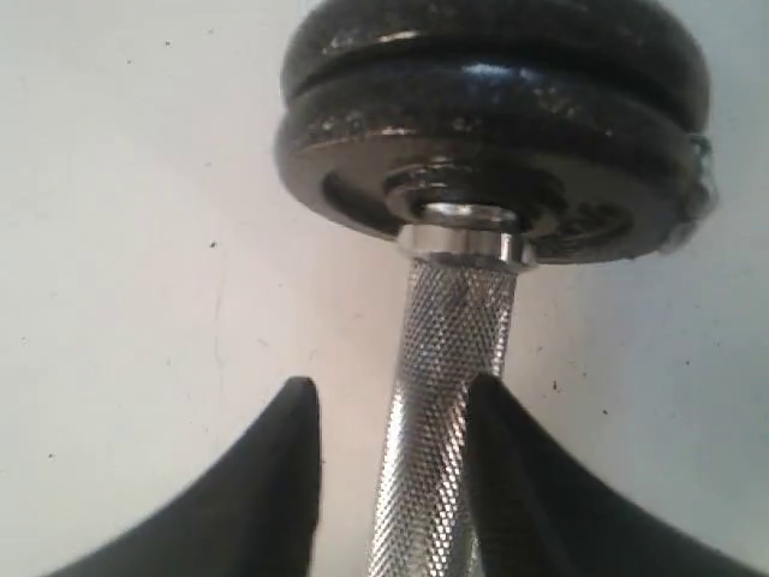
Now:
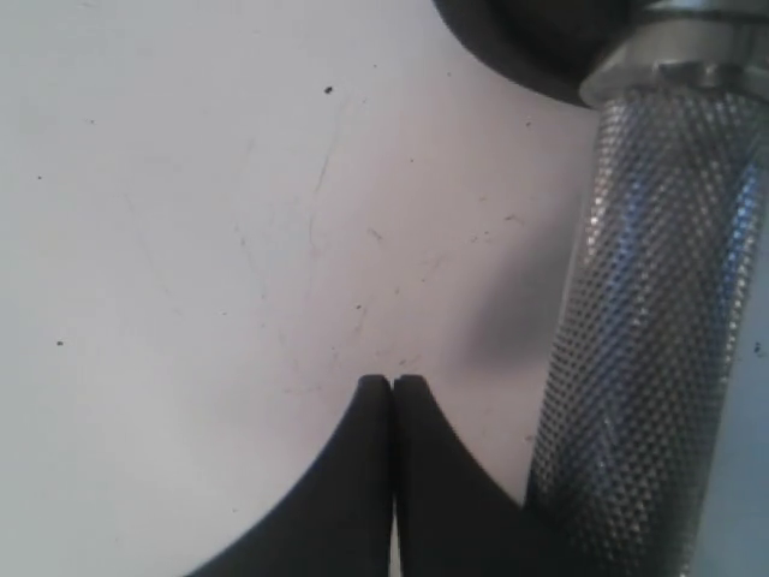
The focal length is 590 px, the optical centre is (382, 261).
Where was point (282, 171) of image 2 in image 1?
[191, 305]
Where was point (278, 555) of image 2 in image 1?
on the gripper
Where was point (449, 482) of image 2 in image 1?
on the gripper
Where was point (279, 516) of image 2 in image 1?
on the gripper
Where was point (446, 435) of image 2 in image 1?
on the gripper
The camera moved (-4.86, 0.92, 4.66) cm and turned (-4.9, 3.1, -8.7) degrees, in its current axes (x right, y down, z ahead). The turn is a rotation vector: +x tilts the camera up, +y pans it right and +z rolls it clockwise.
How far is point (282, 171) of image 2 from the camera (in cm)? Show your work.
In image 1: (191, 305)
Lens distortion: small
Without the rotation = (191, 305) rotated by (4.9, -3.1, 8.7) degrees = (155, 223)
Disparity in x = 155 - 282 = -127 px
Pixels from centre = 155 - 382 = -227 px
Depth = (focal length * move right - pixels from centre * move ahead) / disparity = (590 * (-4.86) - (-227) * 4.66) / (-127) = (-2867.4 - (-1057.82)) / (-127) = -1809.58 / (-127) = 14.2 cm
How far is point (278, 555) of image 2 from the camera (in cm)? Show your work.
In image 1: it moves with the camera, so can't triangulate
Depth ~ 6.2 cm
